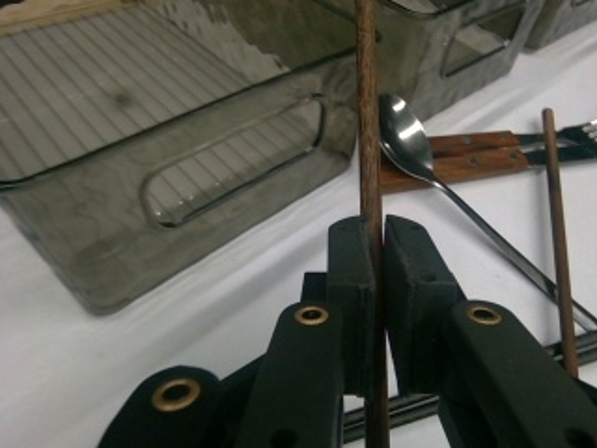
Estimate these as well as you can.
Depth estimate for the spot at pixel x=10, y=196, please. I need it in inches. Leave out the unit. 4.4
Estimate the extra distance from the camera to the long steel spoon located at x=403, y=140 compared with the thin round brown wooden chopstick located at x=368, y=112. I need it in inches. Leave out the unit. 3.5
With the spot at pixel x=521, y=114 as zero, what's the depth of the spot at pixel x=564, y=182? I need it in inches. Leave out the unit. -1.6
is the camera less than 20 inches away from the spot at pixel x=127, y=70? Yep
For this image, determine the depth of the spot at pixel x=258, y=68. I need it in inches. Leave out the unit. 10.3
